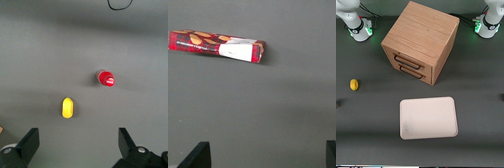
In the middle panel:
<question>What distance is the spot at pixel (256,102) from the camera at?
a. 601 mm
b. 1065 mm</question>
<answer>a</answer>
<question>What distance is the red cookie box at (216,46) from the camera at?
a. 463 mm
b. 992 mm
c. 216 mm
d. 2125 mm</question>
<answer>a</answer>
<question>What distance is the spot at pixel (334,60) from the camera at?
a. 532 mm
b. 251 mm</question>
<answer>a</answer>
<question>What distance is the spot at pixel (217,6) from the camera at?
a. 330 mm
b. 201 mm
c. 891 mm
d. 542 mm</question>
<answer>d</answer>
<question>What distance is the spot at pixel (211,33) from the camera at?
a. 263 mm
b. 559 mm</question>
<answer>b</answer>
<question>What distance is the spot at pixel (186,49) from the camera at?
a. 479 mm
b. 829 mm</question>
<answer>a</answer>
